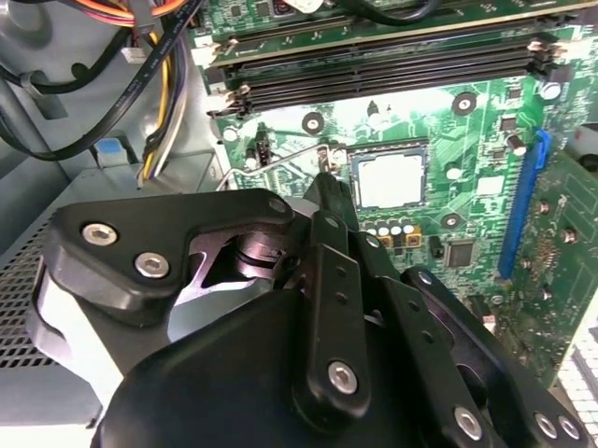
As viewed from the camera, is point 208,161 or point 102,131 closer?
point 102,131

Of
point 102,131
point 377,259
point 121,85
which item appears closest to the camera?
point 377,259

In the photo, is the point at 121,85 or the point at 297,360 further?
the point at 121,85

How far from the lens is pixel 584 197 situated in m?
0.157

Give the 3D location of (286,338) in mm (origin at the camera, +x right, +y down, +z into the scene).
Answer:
(-2, 24, 75)

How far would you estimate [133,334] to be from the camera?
0.228 ft

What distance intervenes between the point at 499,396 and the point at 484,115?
142 mm

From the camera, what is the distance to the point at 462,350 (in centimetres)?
10.2

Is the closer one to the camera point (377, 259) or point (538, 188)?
point (377, 259)

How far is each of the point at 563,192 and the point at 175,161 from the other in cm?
20.1

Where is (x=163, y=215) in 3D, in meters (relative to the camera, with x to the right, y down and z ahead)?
(-0.032, -0.002, 0.087)

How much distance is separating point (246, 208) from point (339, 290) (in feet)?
0.122

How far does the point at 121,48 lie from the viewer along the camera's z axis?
181 millimetres

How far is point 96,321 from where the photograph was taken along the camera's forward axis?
68 mm

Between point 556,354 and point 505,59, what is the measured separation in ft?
0.502

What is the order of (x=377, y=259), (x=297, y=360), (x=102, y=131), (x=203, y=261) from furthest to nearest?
(x=102, y=131) > (x=377, y=259) > (x=203, y=261) > (x=297, y=360)

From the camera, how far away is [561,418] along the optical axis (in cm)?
8.3

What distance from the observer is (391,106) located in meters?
0.184

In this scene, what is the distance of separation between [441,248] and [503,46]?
0.119 m

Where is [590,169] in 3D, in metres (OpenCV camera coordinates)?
(0.126, -0.023, 0.157)

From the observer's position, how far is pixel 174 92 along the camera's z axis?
17.4cm

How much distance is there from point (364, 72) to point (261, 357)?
0.471 feet

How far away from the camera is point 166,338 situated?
0.073m
